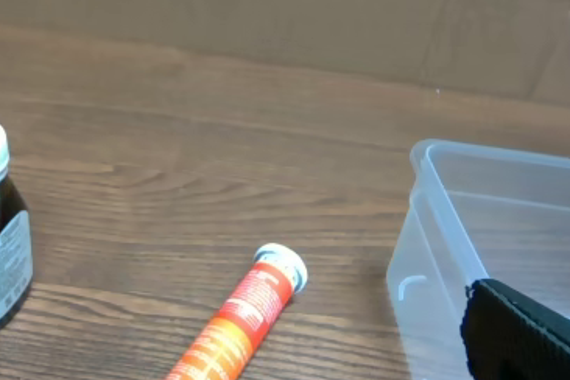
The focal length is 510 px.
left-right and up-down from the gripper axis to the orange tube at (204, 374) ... 0.3 inches left; 5.1 inches down
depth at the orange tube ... 8.9 inches
